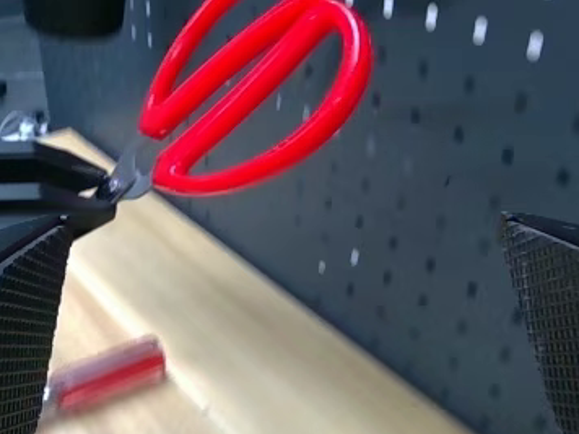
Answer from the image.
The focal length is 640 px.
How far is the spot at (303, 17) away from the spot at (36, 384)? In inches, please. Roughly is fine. Approximately 6 in.
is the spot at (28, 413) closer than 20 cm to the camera yes
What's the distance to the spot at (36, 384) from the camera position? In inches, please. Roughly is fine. It's roughly 3 in from the lens.
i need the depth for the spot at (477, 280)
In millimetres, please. It's roughly 302 mm from the lens.
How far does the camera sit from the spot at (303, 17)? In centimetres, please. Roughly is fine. That's 19 cm.
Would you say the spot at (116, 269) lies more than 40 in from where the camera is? no
